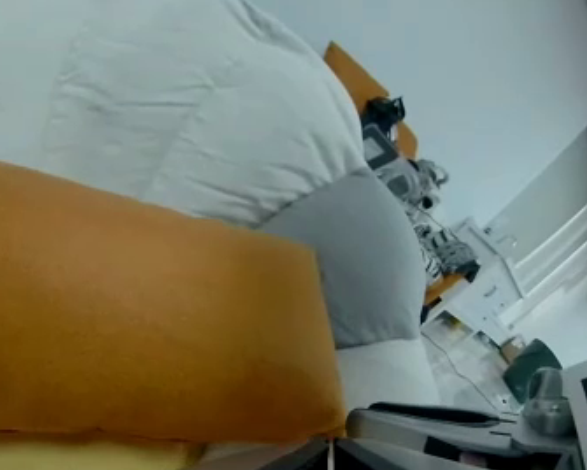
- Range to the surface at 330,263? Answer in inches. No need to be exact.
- The surface at 330,263 sits about 12 in away.
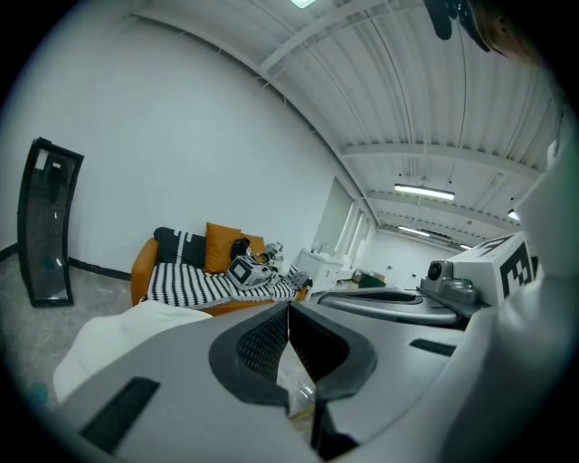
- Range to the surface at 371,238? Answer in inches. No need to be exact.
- The surface at 371,238 sits about 214 in away.
